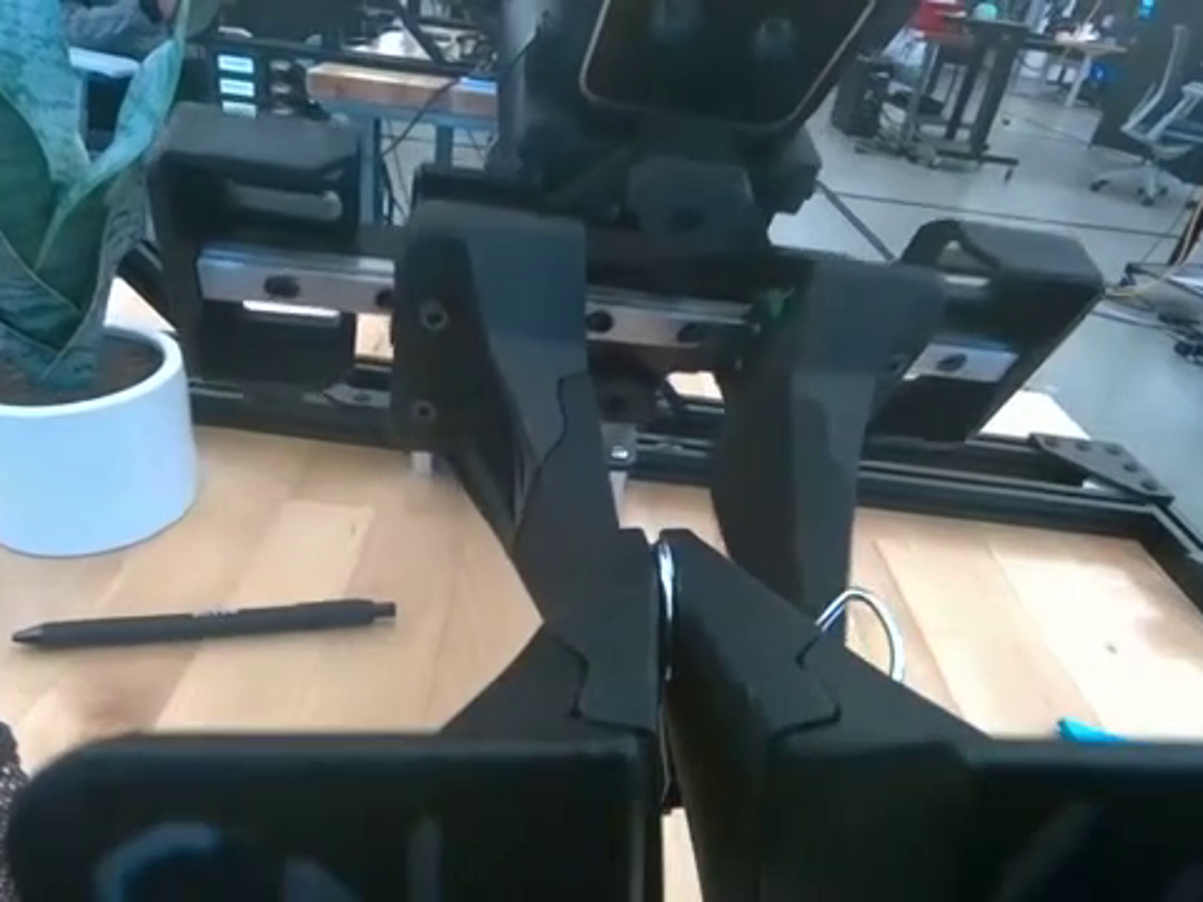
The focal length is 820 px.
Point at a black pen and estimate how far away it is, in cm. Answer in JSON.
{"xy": [327, 615], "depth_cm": 33.9}
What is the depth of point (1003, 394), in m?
0.19
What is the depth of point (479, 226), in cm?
13.6
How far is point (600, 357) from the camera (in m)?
0.18
